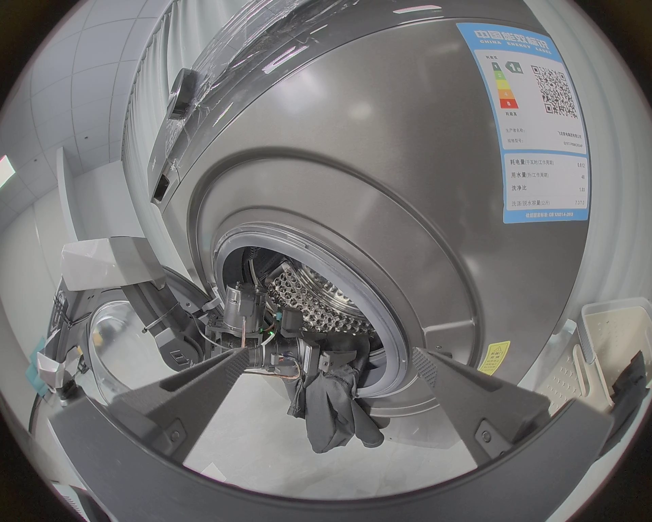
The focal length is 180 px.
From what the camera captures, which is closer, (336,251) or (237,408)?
(336,251)

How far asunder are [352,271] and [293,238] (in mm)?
56

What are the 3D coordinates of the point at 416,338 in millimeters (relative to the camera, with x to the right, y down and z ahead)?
(84, 72, 145)

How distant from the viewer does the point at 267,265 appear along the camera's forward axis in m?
0.440

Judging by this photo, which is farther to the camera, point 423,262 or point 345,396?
point 345,396

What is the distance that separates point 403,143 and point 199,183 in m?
0.215

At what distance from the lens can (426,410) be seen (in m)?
0.186

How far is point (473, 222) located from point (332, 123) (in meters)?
0.098

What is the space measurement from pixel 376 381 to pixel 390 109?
1.007ft

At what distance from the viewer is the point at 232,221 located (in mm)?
190

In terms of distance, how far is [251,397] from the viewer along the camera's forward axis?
1.960 feet

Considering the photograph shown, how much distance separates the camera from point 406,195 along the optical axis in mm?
91

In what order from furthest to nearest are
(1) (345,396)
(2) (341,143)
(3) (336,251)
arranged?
(1) (345,396), (3) (336,251), (2) (341,143)

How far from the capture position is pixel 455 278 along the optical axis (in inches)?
3.94

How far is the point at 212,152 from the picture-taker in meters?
0.136

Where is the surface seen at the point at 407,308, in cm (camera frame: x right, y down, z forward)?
(6.7, 4.0, 13.7)

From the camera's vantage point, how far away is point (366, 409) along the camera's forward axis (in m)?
0.269

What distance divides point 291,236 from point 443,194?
4.55 inches

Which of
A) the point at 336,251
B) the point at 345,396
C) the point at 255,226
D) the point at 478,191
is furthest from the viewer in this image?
the point at 345,396

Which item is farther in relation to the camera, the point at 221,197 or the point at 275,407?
the point at 275,407

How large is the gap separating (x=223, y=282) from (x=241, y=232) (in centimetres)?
14.3

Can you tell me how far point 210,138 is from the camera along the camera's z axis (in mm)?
128

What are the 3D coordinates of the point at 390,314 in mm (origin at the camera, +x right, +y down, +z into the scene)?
(55, 45, 142)
